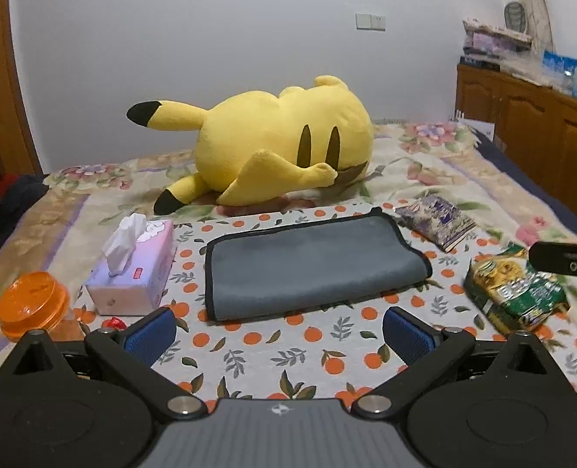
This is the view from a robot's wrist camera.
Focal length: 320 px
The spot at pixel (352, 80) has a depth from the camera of 162 centimetres.
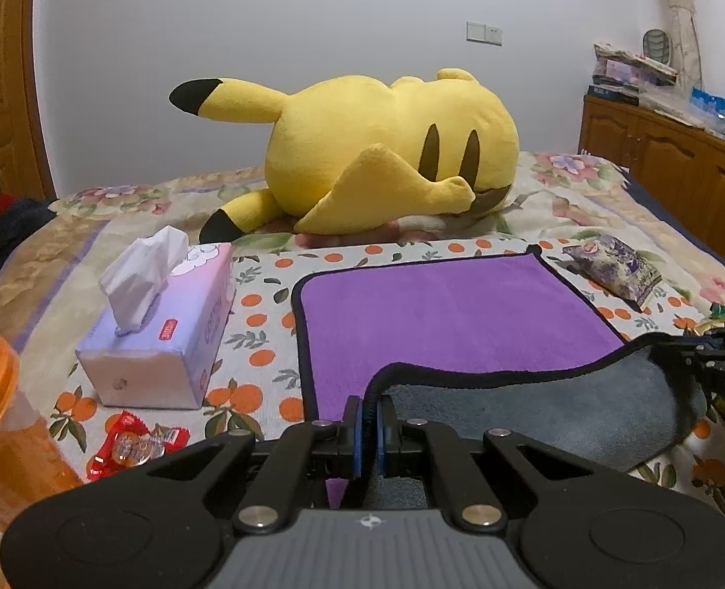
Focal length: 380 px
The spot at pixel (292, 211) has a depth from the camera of 54 centimetres.
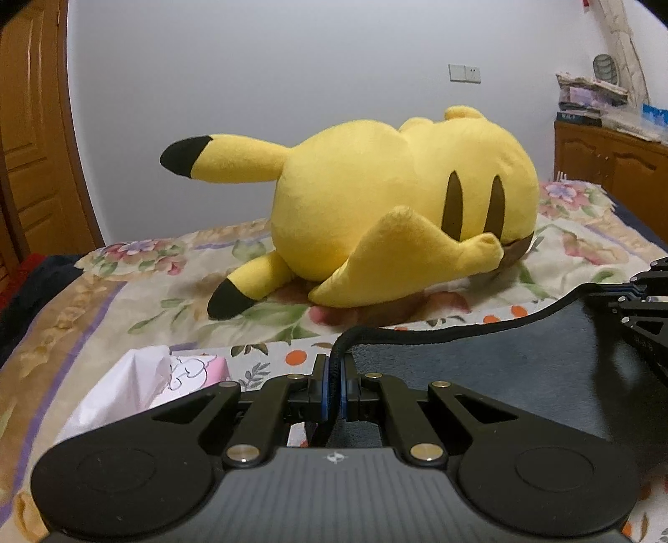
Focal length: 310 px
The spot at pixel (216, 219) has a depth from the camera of 143 centimetres.
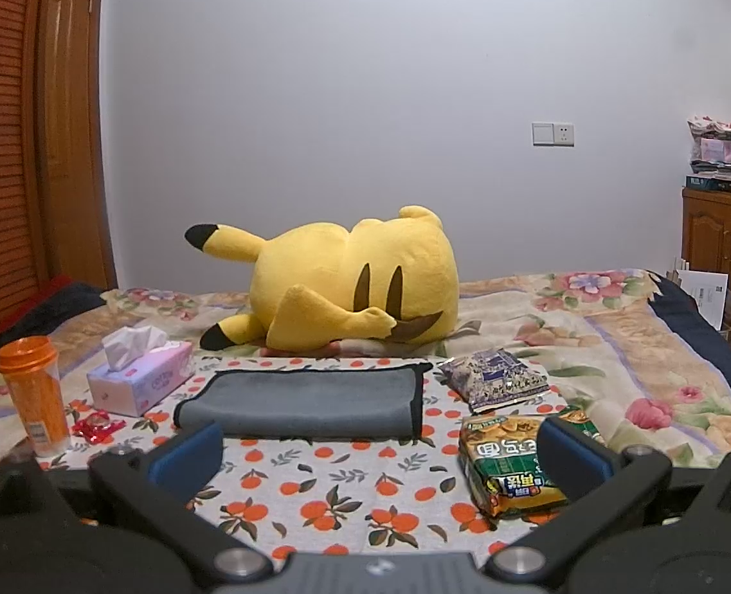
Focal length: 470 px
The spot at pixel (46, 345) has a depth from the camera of 47 centimetres.
